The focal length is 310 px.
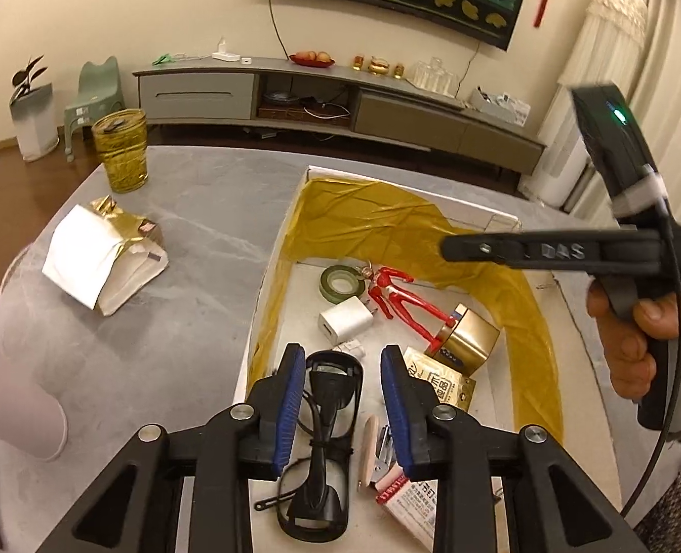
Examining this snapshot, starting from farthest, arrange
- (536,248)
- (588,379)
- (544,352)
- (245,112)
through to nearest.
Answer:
(245,112), (544,352), (588,379), (536,248)

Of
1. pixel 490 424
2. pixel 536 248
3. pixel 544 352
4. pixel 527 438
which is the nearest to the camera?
pixel 527 438

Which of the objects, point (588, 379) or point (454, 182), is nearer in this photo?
point (588, 379)

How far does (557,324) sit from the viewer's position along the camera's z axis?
206 millimetres

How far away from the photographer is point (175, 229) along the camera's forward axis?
0.349 metres

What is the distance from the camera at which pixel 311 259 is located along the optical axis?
1.094 ft

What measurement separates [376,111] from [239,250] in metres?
1.270

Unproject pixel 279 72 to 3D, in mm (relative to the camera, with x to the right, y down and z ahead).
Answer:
(-275, -915, 1164)

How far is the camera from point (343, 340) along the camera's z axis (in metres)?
0.285

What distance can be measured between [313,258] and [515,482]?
0.294 meters

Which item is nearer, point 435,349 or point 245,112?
point 435,349

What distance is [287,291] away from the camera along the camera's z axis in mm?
313

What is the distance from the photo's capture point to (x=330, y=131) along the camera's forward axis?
140.5cm

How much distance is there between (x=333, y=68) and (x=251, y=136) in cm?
58.3

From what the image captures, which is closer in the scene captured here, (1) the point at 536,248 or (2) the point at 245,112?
(1) the point at 536,248

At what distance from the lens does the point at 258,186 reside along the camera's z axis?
44.2cm

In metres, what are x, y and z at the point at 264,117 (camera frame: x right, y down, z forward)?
(-0.374, -0.778, 1.356)

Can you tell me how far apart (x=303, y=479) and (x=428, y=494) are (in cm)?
9.1

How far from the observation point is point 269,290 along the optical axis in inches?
7.32

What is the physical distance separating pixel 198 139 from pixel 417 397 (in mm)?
1779

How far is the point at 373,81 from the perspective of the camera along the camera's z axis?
127.8cm

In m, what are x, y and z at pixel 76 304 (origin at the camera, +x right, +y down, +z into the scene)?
(-0.284, 0.031, 0.244)

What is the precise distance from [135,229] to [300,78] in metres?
1.600
